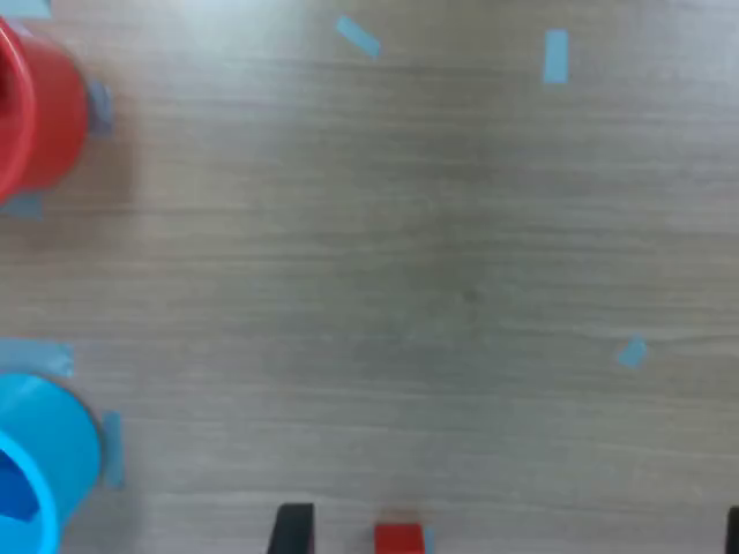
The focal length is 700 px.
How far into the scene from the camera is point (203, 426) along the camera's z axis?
0.373m

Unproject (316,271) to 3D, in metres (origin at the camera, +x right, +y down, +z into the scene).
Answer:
(-0.026, -0.004, 0.355)

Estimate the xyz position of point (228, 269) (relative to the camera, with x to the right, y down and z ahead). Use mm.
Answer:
(-71, -5, 355)

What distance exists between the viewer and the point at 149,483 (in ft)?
1.247

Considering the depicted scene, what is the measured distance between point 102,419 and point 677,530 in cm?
31.1

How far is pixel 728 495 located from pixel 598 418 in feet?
0.273

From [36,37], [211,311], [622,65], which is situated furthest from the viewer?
[211,311]

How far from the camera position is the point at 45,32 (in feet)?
1.089

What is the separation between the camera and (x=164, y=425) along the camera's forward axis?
0.373 metres

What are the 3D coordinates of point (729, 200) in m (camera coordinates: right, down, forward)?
(0.174, -0.038, 0.345)

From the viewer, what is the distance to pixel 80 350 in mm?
365

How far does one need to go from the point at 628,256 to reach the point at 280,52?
0.642ft

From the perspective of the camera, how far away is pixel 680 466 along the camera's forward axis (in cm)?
37.5

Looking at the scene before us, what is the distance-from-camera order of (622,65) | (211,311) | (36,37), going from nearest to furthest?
(36,37), (622,65), (211,311)

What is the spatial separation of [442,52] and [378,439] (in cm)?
19.8

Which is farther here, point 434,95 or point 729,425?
point 729,425

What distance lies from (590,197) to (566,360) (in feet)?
0.274

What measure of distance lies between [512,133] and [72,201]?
21.6 centimetres

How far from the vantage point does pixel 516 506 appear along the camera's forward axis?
1.249 feet

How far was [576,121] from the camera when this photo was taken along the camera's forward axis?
1.108ft

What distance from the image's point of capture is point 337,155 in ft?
1.123
